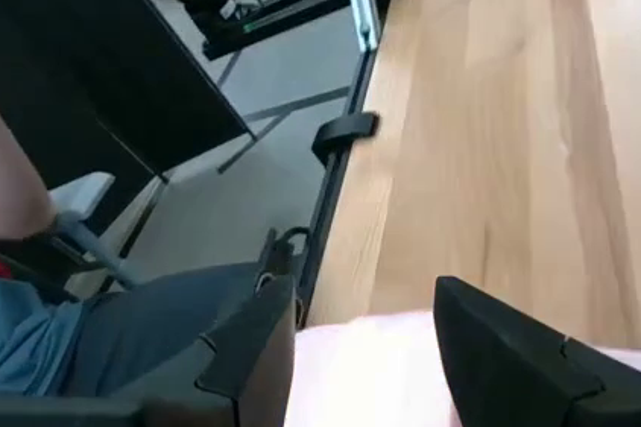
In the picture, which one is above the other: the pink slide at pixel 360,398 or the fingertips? the fingertips
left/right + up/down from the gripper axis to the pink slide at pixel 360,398 right by 0.01 m and down by 0.09 m
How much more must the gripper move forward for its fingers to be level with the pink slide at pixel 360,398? 0.07 m
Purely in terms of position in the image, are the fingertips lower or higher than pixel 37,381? higher
